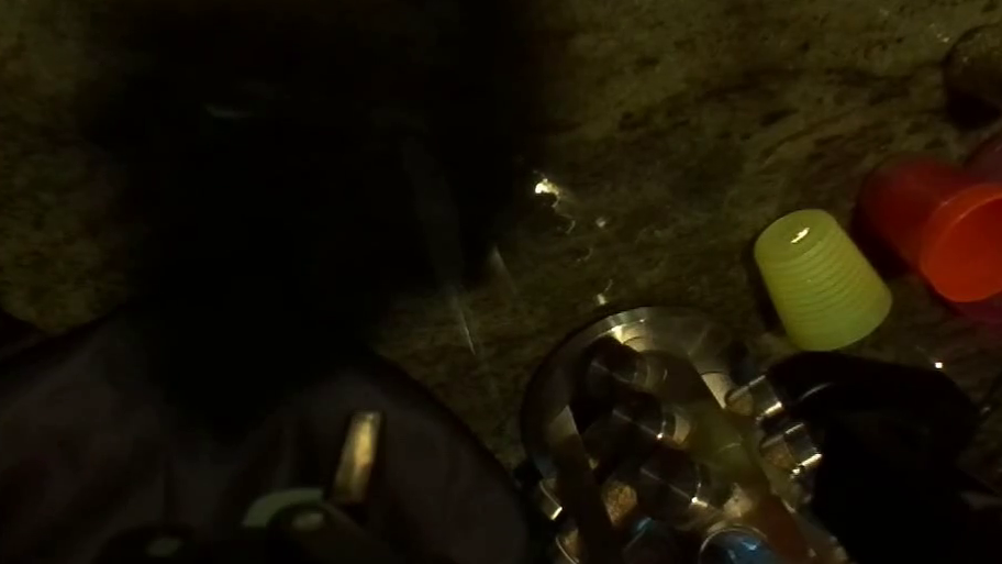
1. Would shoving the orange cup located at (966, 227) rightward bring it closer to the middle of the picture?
no
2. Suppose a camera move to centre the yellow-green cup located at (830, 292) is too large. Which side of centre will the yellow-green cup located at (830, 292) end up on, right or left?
left
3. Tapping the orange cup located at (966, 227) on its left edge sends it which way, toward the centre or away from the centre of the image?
away from the centre
